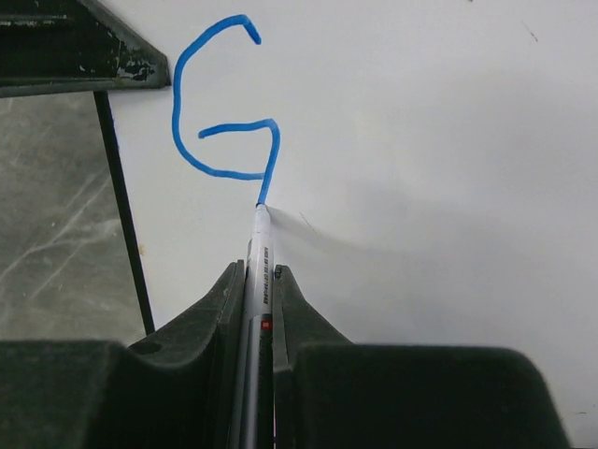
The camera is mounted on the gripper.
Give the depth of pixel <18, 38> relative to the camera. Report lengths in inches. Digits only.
5.6

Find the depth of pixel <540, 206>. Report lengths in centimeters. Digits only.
19.4

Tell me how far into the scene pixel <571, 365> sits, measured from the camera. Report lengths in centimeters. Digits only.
23.0

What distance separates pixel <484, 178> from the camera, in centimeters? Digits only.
19.0

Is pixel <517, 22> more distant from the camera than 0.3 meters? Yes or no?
No.

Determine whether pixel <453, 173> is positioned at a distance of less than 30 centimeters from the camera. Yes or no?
Yes.

